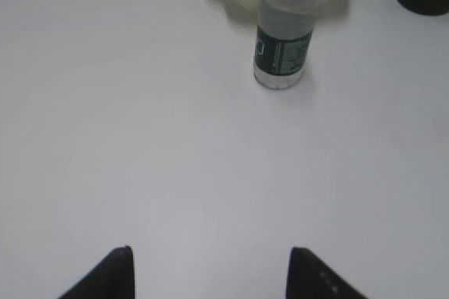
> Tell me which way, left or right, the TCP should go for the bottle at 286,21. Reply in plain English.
right
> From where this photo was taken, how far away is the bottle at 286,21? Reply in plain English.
Close to 37.0 centimeters.
